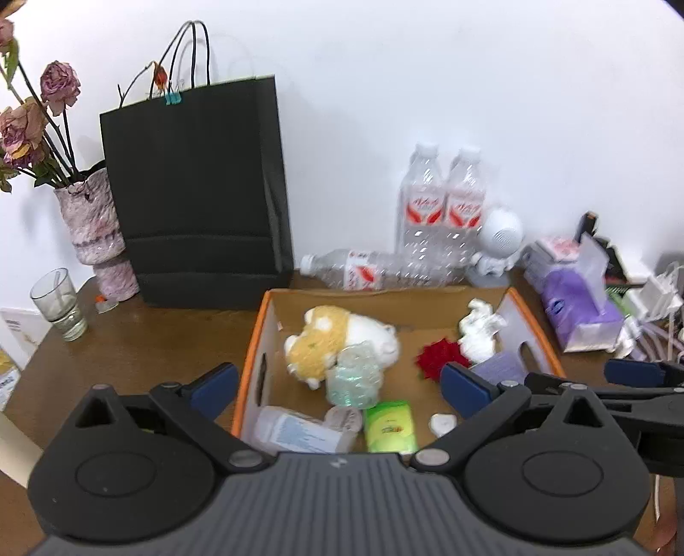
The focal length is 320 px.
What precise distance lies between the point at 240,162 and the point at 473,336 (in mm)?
360

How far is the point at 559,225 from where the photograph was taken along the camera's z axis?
0.513 meters

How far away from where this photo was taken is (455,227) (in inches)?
18.34

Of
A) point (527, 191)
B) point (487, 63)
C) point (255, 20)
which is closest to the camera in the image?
point (255, 20)

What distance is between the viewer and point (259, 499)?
0.153 ft

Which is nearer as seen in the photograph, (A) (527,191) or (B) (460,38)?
(B) (460,38)

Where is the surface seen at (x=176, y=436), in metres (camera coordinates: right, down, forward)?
(-0.044, 0.040, 0.071)

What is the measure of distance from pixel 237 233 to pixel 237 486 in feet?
1.282

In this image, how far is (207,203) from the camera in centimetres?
38.2

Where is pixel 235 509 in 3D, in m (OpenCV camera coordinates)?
(-0.018, 0.038, 0.043)

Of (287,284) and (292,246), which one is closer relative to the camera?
(287,284)

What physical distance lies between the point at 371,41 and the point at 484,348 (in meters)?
0.443

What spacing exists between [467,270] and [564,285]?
17.7cm

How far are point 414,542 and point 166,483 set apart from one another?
0.149 feet

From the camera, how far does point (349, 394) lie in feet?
1.010

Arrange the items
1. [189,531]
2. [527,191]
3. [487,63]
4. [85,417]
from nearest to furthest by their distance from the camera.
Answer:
[189,531]
[85,417]
[487,63]
[527,191]

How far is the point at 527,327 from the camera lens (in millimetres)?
353

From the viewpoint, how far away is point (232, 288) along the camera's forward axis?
1.501ft

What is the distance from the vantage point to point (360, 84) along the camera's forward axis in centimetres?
39.0

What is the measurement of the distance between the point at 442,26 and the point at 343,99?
192 millimetres

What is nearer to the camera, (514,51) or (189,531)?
(189,531)

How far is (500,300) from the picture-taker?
1.357ft

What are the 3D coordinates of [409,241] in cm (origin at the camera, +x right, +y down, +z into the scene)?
(10.8, -7.3, 49.4)
